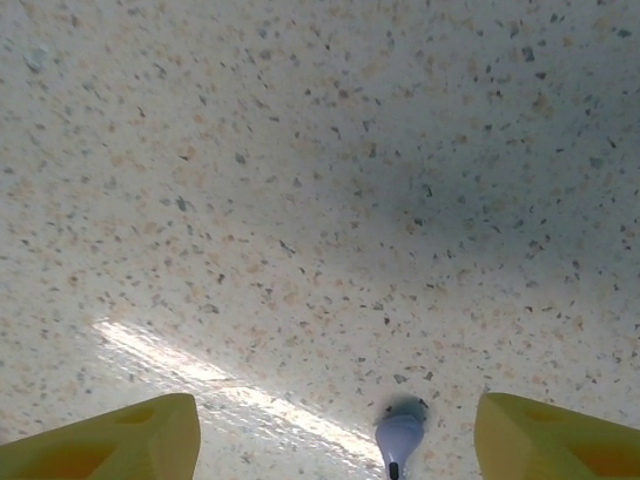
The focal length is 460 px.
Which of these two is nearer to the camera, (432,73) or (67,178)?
(432,73)

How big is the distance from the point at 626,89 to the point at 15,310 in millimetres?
225

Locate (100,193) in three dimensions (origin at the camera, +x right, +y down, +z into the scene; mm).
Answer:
(-78, -17, 165)

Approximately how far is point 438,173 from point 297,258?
0.180ft

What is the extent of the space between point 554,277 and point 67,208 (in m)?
0.171

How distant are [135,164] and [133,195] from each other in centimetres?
1.1

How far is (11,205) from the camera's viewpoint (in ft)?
0.560

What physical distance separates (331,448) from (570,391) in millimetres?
84

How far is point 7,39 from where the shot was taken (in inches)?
6.47

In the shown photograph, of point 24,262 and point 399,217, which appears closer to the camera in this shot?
point 399,217

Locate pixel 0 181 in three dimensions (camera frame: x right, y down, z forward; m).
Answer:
(-0.118, -0.022, 0.170)

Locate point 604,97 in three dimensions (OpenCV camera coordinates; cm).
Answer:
(8.8, -4.4, 14.0)

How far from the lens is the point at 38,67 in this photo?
6.45 inches

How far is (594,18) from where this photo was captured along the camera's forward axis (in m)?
0.138

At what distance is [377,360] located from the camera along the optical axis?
0.158 m

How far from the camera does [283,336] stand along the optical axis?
0.162 m

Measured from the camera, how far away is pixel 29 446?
0.227 feet

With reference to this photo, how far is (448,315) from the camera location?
0.153m

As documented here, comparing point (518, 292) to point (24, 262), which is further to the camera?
point (24, 262)

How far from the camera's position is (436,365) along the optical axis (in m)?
0.155

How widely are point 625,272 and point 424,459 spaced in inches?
3.61
